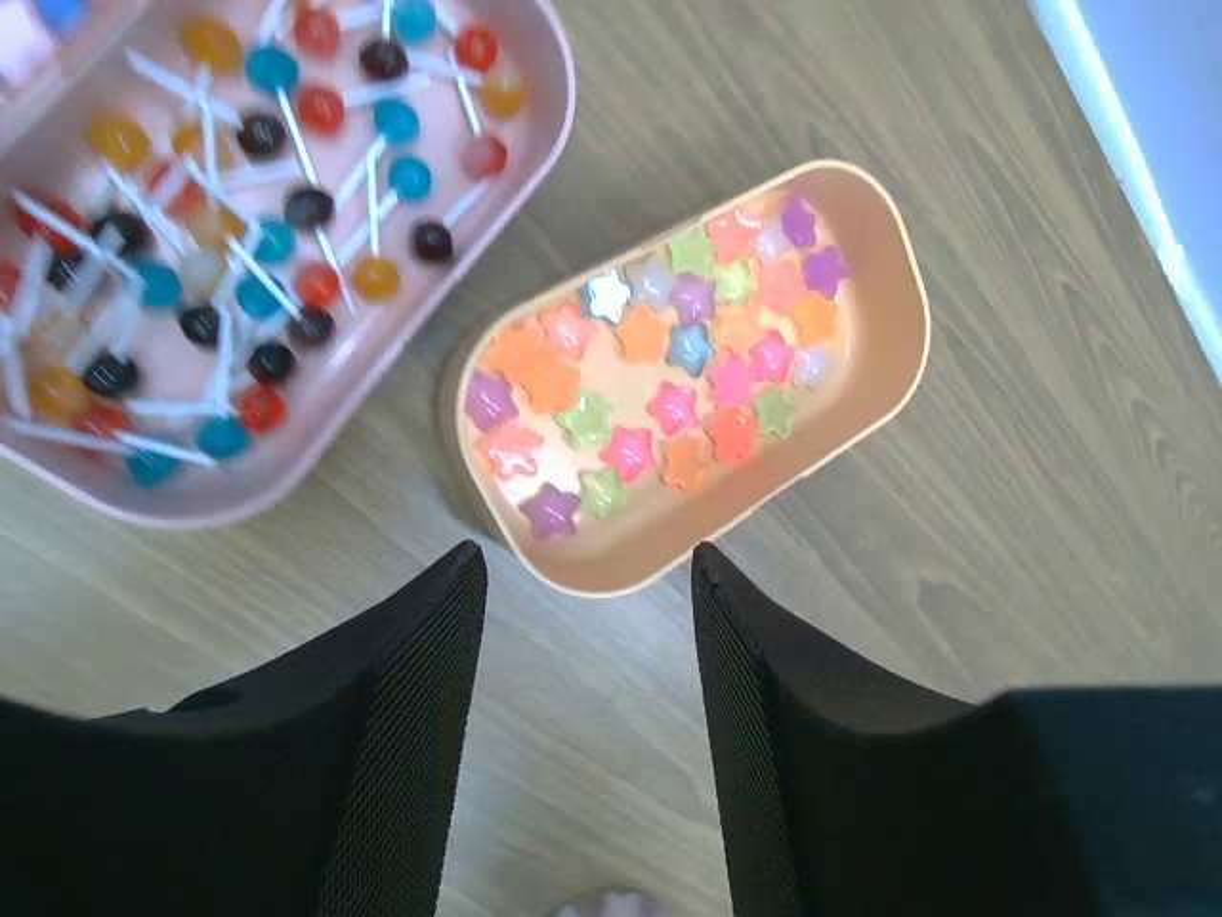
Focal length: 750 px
1. Before I do anything, I need to know how wide the peach tray located at (869,402) is. (Unit: centimeters) Roughly is fine. Don't use digits.
Eleven centimetres
2. Please determine how far apart the candies located at (671,411) and the pink tray located at (210,499) are. (Unit: centimeters) Roughly is fine. Don't use digits.
Seventeen centimetres
3. The candies located at (671,411) — depth? (Unit: centimeters) Roughly is fine. Don't use digits.
Thirty centimetres
4. How far from the camera would you say the peach tray located at (869,402) is? (Unit: centimeters) Roughly is fine. Don't use digits.
Thirty-one centimetres
5. How much distance separates the camera from the pink tray located at (210,499)? (Unit: centimeters) Roughly is fine. Don't use digits.
Twenty-two centimetres
